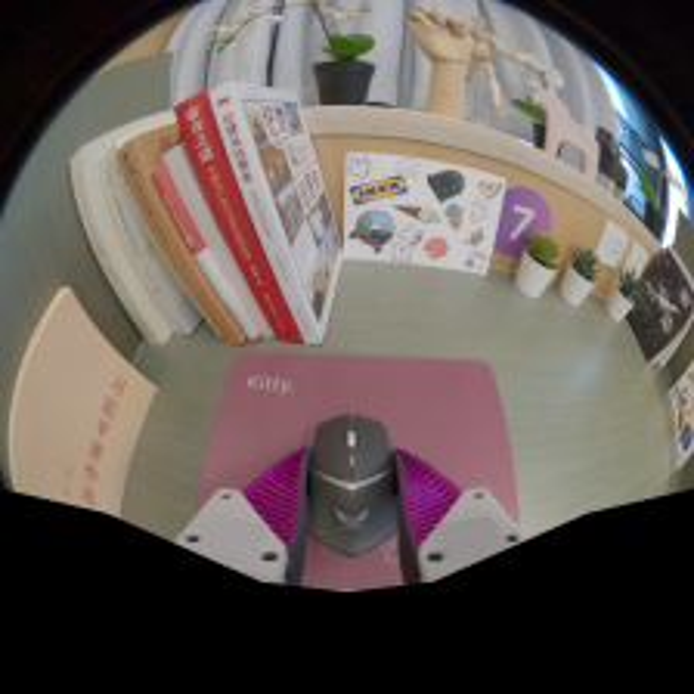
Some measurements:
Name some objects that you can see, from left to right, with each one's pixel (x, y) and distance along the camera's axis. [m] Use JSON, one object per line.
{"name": "red and white book", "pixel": [178, 165], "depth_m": 0.130}
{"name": "red and white book", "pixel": [190, 237], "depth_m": 0.175}
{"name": "red and white book", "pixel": [202, 144], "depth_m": 0.120}
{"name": "red and white book", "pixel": [267, 140], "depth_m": 0.155}
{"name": "white sticker sheet", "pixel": [398, 209], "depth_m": 0.311}
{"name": "pink mouse pad", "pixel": [447, 413], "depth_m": 0.221}
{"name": "purple round sticker", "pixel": [525, 212], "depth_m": 0.285}
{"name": "small white potted plant", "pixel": [540, 258], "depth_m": 0.296}

